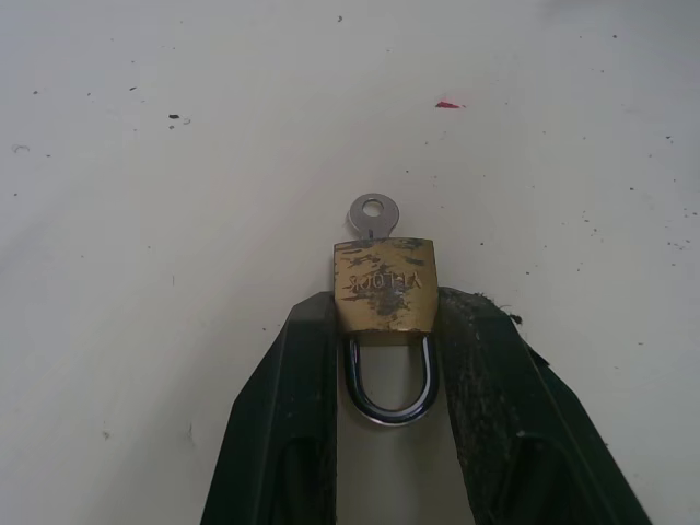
Camera distance of point (201, 244)?
Answer:
Roughly 11.1 cm.
What depth does the camera see point (688, 493) at?
Answer:
Roughly 8.7 cm.
Can you tell how far point (444, 419) is from the camera?
Answer:
Roughly 9.2 cm.
Taking depth into account, what's the distance between point (688, 493) and point (228, 260)?
Answer:
Roughly 11.3 cm.
